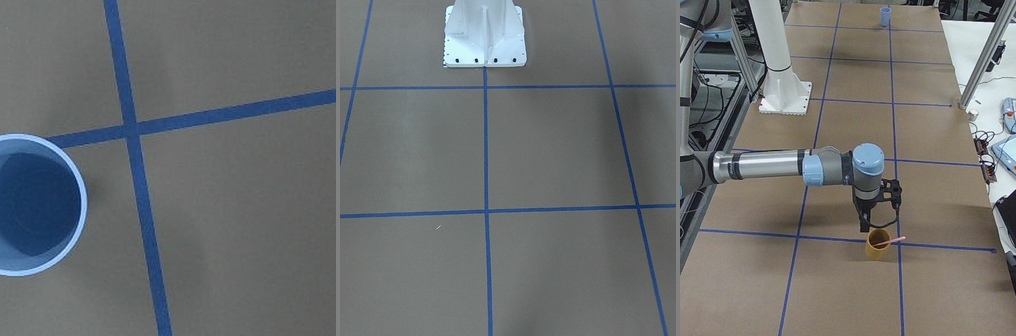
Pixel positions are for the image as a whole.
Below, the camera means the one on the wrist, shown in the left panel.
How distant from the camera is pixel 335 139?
41.4 centimetres

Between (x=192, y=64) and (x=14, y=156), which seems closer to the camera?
(x=14, y=156)

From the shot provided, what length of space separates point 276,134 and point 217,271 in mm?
111

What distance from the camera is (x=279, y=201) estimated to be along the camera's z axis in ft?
1.34

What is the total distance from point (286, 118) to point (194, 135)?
0.226 ft

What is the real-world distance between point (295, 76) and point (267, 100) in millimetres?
27

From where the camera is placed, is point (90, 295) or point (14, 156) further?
point (90, 295)

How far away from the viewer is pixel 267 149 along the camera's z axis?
410 mm

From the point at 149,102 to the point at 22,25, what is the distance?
11.3 cm

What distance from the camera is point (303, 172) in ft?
1.35

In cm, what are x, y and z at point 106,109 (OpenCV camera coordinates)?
(-4.6, -4.4, 40.2)

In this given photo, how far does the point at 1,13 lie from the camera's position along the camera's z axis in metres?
0.40

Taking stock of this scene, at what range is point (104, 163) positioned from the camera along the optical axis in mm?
401

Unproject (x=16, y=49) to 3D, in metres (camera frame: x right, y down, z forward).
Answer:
(-0.114, -0.091, 0.398)

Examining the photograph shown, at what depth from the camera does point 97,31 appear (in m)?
0.40

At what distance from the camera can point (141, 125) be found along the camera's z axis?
40.3 centimetres

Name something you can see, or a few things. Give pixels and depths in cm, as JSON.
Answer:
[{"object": "blue cup", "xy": [16, 204], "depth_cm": 39.1}]
